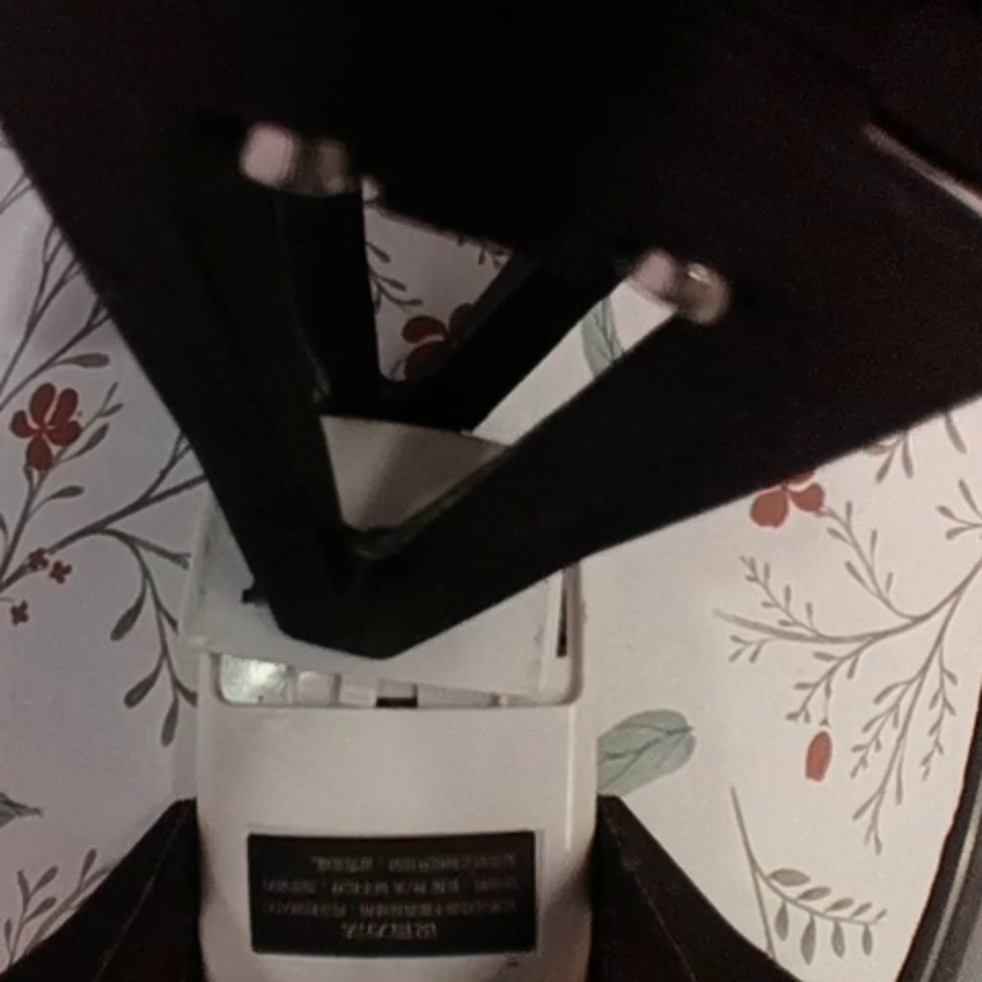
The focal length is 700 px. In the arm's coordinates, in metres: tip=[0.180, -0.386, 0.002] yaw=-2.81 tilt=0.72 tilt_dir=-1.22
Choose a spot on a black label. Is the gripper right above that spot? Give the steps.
Black label: at (430, 895)
Spot straight below the gripper: (393, 834)
Offset right in the picture ≈ 0.005 m
Offset up in the picture ≈ -0.005 m
Picture right, in the arm's axes = (cos(yaw), sin(yaw)) = (cos(-2.81), sin(-2.81)) = (-0.946, -0.326)
Picture up, in the arm's axes = (-sin(yaw), cos(yaw)) = (0.326, -0.946)
Move = offset right × picture right + offset up × picture up = 0.005 × (-0.946, -0.326) + (-0.005) × (0.326, -0.946) = (-0.006, 0.003) m
Goal = tip + move = (0.180, -0.386) + (-0.006, 0.003) = (0.174, -0.383) m
Length of the move = √((-0.006)² + 0.003²) = 0.007 m
Lined up (within 0.02 m)? 0.007 < 0.02, so yes
